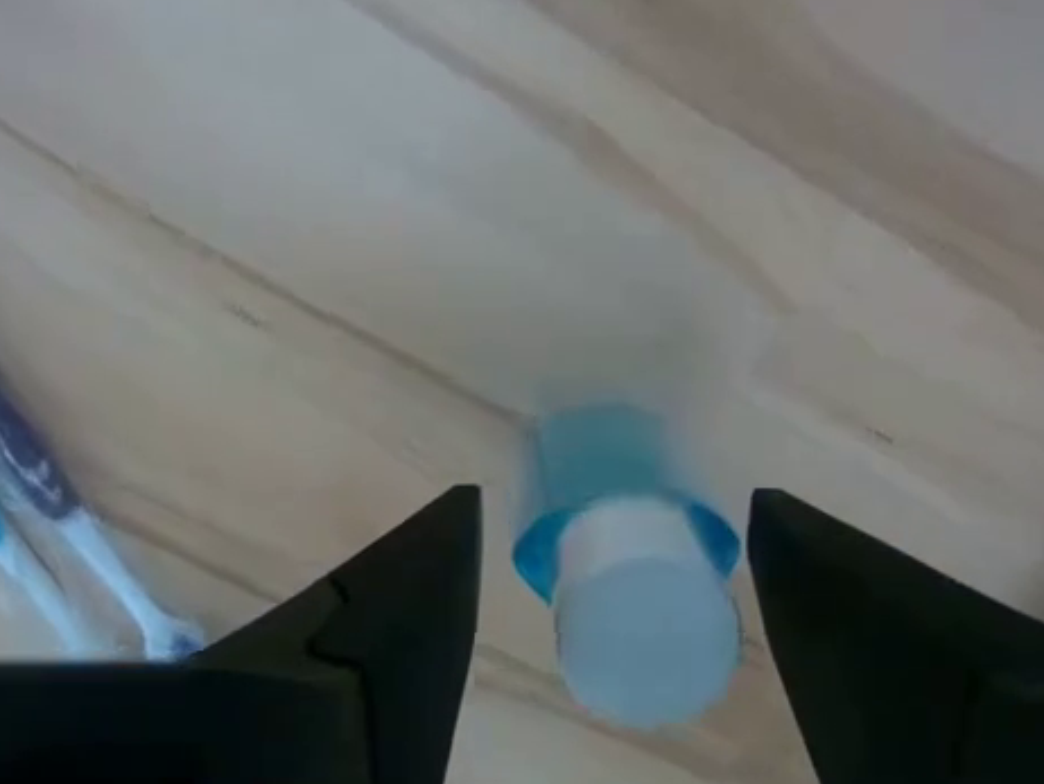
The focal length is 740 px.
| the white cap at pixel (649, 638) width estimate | 2 centimetres |
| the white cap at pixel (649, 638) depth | 9 centimetres |
